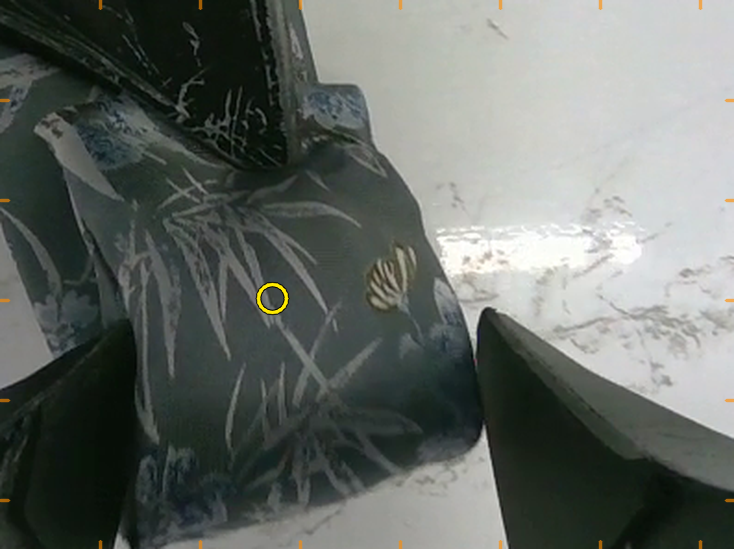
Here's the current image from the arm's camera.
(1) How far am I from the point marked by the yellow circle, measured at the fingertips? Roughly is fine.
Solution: Distance is 3 cm.
